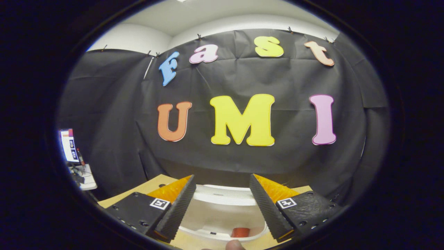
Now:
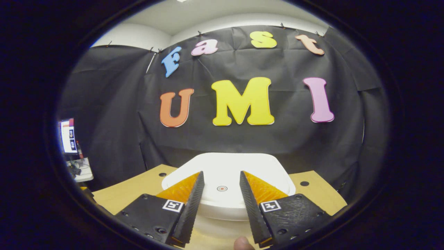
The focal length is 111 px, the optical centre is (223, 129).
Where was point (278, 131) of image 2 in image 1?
[277, 153]
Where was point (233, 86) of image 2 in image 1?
[234, 103]
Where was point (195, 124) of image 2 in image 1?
[193, 140]
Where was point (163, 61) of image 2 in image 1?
[160, 67]
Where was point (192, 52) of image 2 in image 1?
[190, 60]
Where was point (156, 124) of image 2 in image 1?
[154, 136]
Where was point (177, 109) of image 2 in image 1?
[175, 123]
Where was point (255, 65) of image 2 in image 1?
[258, 78]
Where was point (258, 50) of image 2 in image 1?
[263, 60]
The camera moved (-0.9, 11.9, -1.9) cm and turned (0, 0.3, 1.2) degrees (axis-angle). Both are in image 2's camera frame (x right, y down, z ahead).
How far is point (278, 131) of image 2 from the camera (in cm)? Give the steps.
In image 1: (277, 153)
Lens distortion: too large to triangulate
Depth ≈ 53.1 cm
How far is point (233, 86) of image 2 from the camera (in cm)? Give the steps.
In image 1: (234, 103)
Lens distortion: too large to triangulate
Depth ≈ 58.5 cm
